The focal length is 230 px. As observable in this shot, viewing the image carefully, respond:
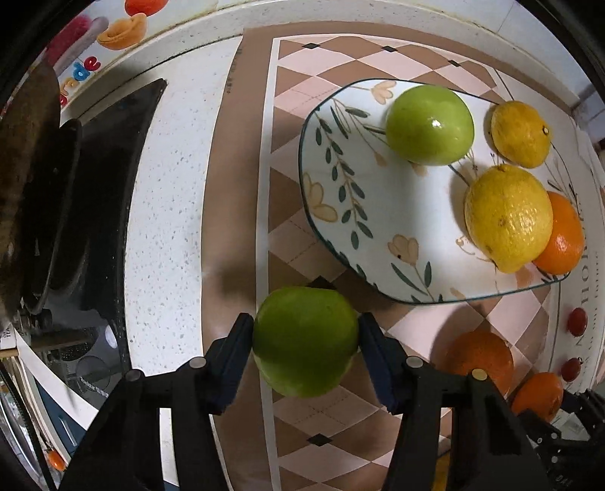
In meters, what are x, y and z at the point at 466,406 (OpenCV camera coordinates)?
(0.053, 0.049, 0.050)

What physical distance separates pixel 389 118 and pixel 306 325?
120mm

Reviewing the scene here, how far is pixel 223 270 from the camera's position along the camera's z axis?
151 millimetres

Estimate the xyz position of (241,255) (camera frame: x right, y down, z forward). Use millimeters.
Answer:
(-41, 0, 151)

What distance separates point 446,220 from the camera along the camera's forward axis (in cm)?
13.3

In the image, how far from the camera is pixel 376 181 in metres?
0.139

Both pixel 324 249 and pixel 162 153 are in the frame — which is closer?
pixel 324 249

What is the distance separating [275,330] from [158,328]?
12.2 centimetres

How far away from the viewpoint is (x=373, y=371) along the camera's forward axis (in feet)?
0.274

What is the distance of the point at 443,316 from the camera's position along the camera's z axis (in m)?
0.135

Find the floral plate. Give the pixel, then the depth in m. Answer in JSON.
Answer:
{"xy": [340, 159], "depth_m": 0.138}

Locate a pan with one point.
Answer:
(27, 188)

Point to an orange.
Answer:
(563, 234)

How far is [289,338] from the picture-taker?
93mm

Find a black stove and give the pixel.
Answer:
[94,211]

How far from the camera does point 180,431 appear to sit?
4.1cm

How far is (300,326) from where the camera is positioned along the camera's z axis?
9.5cm

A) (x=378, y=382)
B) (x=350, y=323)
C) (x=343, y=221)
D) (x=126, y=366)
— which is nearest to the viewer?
(x=378, y=382)

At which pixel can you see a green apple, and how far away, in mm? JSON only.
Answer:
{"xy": [304, 340], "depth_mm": 92}

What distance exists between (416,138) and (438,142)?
0.013 metres

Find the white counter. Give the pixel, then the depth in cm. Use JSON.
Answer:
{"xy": [170, 226], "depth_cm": 15.9}

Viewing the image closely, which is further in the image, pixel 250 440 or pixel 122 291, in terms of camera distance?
pixel 122 291

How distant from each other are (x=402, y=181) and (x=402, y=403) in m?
0.129
